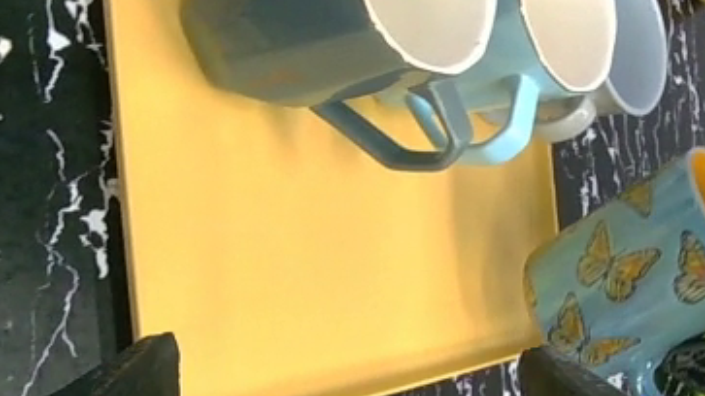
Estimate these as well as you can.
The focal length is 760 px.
Mirror this picture across its horizontal midline: is the tan butterfly-patterned mug now right or left of centre? Answer: right
In the camera's view, shifting the gripper which way, left or right, would widen the sideways gap to the tan butterfly-patterned mug? Answer: left
